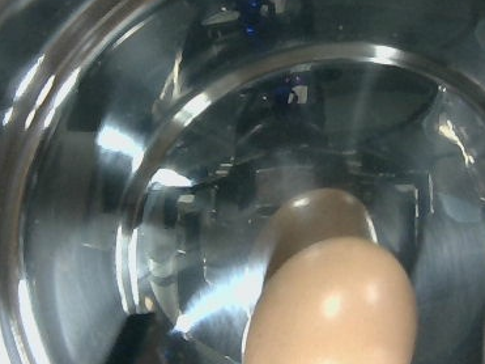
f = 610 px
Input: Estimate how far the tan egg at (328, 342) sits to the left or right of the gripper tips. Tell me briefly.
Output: Just about 0.1 cm to the right.
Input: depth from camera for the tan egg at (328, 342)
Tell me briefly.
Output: 14.6 cm or so.
